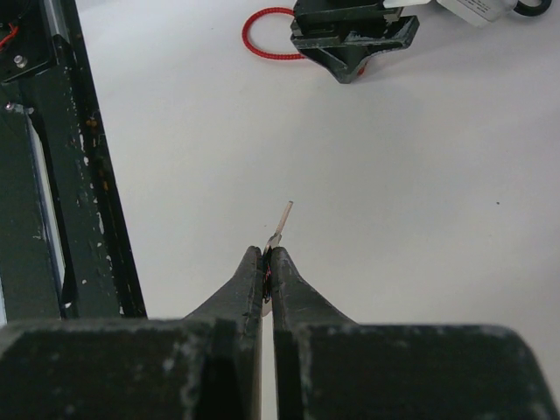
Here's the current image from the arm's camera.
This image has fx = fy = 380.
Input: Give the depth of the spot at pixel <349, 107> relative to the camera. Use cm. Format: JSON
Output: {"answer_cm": 37.3}
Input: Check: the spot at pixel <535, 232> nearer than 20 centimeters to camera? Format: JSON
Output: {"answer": false}
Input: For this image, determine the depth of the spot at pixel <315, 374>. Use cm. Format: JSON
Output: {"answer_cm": 3.2}
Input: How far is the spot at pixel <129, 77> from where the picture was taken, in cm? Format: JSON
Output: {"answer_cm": 41.9}
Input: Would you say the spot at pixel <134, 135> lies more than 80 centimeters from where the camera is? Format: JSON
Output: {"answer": false}
